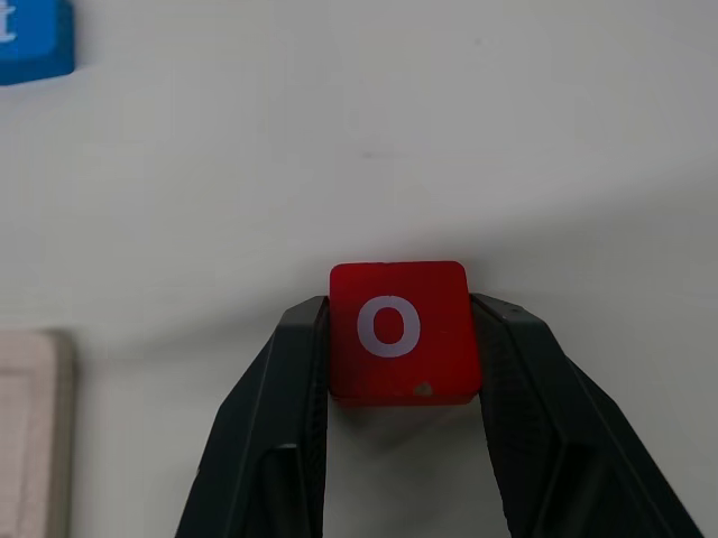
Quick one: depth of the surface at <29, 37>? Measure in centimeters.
13 cm or so.
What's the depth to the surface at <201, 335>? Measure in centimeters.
That's 11 cm.
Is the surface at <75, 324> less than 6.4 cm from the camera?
No
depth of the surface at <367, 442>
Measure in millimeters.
Close to 102 mm.
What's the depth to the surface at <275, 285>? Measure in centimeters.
Somewhere near 11 cm.
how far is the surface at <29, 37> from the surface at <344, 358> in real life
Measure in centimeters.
About 14 cm apart.
